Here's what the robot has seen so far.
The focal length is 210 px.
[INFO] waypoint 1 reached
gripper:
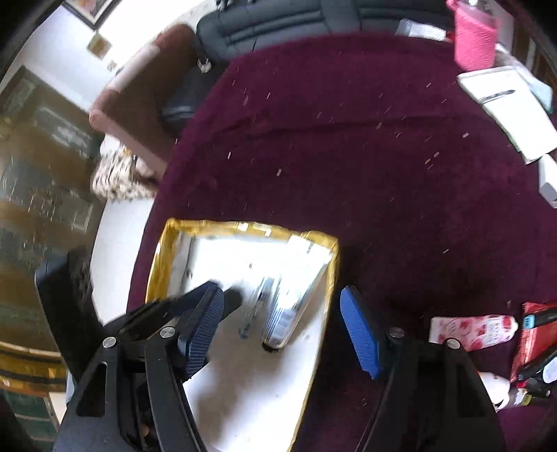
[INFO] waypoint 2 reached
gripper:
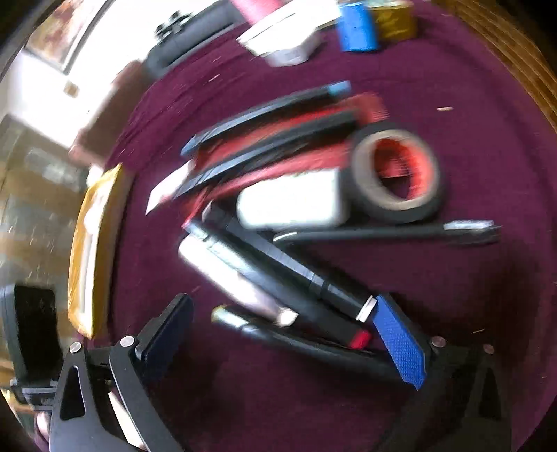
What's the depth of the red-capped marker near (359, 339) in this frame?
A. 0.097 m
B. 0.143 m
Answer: A
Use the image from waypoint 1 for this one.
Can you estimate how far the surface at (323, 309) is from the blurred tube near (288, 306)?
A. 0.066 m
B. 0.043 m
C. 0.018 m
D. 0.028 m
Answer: D
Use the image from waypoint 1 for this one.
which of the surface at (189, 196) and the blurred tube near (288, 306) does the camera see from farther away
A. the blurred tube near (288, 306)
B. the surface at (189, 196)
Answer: B
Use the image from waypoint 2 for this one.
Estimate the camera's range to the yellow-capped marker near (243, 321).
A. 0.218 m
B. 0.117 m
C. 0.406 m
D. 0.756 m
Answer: B
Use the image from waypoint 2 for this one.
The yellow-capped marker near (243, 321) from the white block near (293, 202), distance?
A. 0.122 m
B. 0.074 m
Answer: B
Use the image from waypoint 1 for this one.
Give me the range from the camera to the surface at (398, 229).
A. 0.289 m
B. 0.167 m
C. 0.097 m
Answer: B
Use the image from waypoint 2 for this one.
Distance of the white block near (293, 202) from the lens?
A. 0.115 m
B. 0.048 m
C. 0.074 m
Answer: A
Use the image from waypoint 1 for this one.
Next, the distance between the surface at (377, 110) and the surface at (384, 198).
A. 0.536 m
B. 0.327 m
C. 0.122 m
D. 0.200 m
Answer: C
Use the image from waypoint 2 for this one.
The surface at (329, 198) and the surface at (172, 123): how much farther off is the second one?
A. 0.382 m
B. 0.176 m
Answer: B
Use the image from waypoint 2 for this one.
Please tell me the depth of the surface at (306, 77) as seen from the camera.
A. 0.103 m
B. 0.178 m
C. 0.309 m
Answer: B
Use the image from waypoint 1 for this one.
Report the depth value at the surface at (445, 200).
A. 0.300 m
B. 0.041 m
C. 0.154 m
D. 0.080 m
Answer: C
